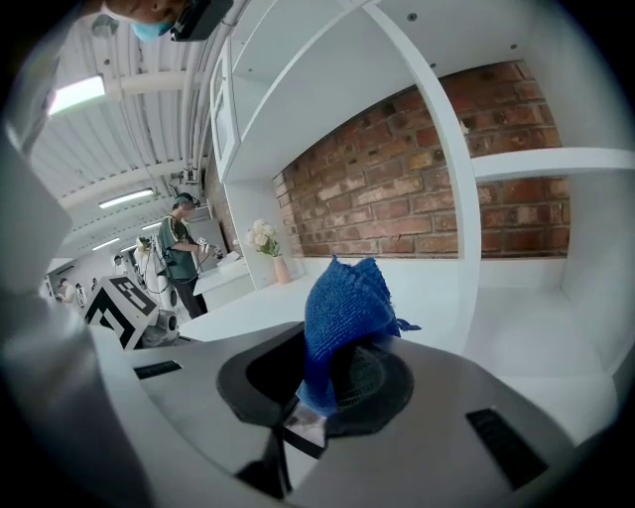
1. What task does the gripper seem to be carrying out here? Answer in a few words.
Holding a cloth, perhaps to wipe shelves
2. The cloth @ (342, 313) vs the point at (234, 141), which is nearer the lens? Answer in a sentence.
The cloth @ (342, 313) is closest.
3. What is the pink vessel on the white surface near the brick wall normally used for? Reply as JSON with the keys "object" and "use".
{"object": "vase", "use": "holding flowers"}
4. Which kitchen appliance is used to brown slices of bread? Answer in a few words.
A toaster
5. Need depth of the point at (296, 144) from the camera. I need it in cm. Tell me briefly.
44.3 cm or so.
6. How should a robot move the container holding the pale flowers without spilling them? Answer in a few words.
Grip it gently and keep it upright
7. Taking 80 cm as the threshold, is the point at (269, 294) beyond it from the camera? Return a boolean.
false
